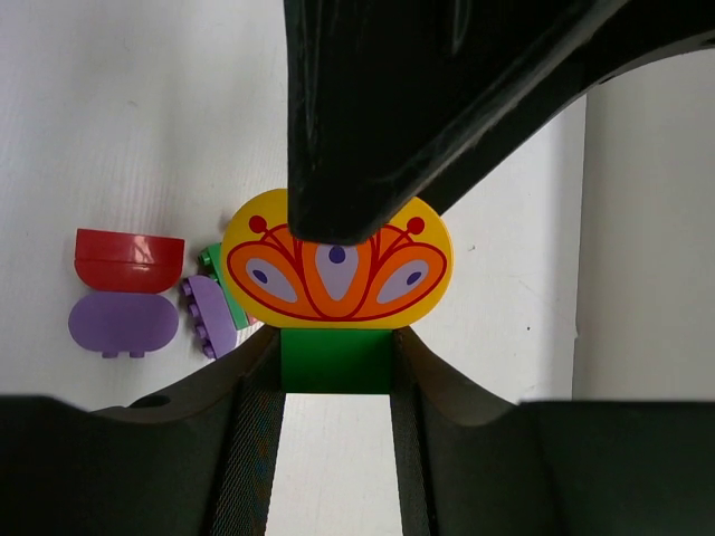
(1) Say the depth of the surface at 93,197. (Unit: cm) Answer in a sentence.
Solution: Relative to the camera, the surface at 93,197 sits at a depth of 30 cm.
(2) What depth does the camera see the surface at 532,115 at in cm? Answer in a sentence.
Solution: Along the camera's viewing axis, the surface at 532,115 is 13 cm out.
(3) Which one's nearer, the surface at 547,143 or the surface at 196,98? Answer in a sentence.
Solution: The surface at 547,143 and the surface at 196,98 differ in depth, and the closer of them is the surface at 196,98.
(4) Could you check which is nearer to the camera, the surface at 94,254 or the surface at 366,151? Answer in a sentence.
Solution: Between the surface at 366,151 and the surface at 94,254, the nearer to the camera turns out to be the surface at 366,151.
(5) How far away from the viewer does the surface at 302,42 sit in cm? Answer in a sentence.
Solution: From the viewpoint of this photo, the surface at 302,42 is 7 cm away.
